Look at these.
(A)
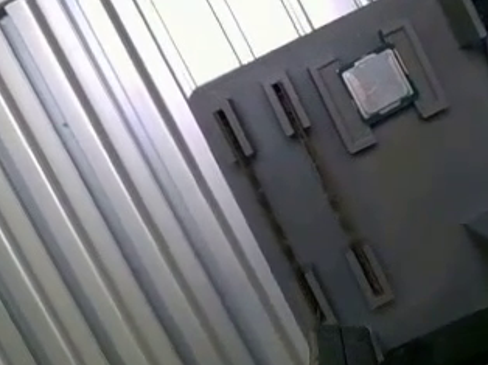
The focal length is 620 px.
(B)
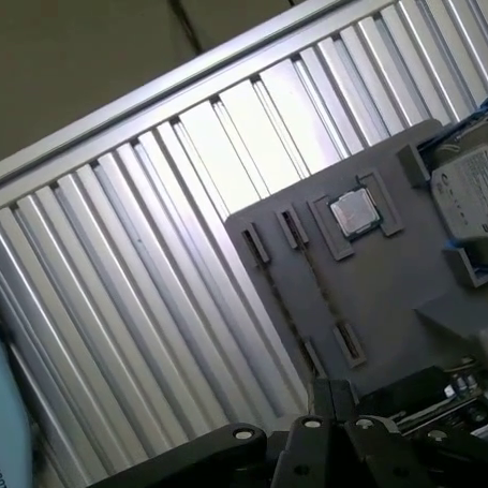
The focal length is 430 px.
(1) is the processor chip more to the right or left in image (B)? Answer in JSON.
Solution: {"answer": "right"}
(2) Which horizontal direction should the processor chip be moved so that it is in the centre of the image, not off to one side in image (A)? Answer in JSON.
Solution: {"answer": "left"}
